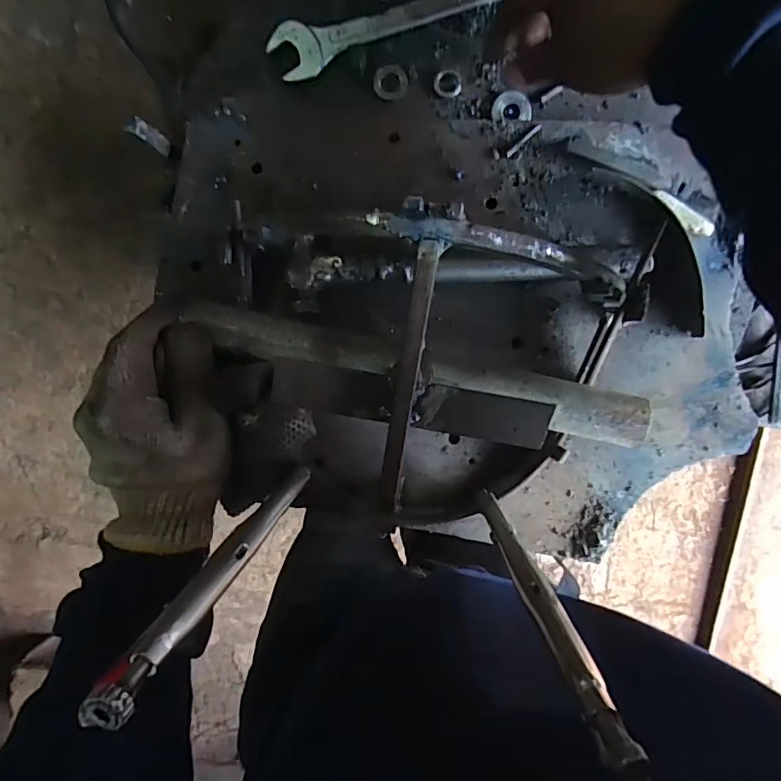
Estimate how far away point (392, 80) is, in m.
0.355
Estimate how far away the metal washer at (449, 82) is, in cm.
35.8
